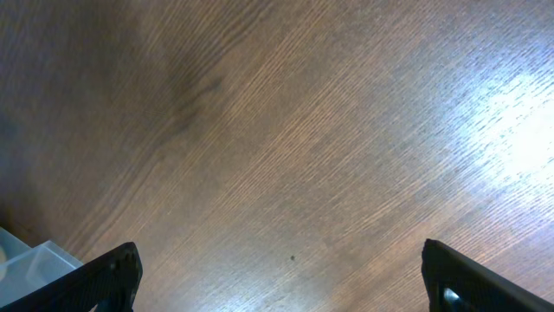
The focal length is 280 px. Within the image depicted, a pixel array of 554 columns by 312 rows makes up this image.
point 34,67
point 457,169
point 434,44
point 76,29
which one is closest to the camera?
point 434,44

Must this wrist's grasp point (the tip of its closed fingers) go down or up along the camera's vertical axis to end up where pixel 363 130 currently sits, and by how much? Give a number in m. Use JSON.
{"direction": "up", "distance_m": 0.055}

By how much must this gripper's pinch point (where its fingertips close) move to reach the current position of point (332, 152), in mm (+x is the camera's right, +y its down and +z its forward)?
(51, -37, 151)

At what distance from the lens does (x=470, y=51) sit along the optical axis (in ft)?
0.67

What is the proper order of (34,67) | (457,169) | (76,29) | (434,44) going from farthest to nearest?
(34,67) > (76,29) > (457,169) > (434,44)

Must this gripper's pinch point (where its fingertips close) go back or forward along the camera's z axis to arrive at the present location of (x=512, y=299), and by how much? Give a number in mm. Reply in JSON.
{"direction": "back", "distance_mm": 34}

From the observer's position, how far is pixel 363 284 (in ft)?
0.92

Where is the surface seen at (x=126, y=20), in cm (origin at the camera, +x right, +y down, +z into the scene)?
(-13.0, -11.8, 24.4)

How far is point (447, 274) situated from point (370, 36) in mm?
185

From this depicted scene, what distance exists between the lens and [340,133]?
239 mm

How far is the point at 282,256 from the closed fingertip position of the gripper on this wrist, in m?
0.21

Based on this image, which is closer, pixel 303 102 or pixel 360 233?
pixel 303 102

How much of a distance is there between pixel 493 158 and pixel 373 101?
0.11 m

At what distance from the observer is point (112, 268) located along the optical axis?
0.08 m

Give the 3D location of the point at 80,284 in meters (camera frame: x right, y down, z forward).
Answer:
(-0.050, 0.033, 0.071)

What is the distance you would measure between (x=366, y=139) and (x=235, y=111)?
11.6 cm

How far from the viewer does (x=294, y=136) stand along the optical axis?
247 mm

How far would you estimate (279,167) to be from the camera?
25.9 centimetres

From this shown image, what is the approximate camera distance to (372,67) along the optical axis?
0.22m

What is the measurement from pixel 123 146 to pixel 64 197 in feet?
0.37

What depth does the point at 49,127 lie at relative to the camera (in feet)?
0.97

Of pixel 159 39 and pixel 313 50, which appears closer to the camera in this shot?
pixel 313 50

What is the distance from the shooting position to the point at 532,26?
0.630 feet

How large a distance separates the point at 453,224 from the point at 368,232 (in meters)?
0.07

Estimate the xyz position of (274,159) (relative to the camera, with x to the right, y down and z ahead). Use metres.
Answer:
(0.000, 0.004, 0.257)

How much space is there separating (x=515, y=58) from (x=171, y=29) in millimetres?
266

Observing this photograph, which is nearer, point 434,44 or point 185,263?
point 434,44
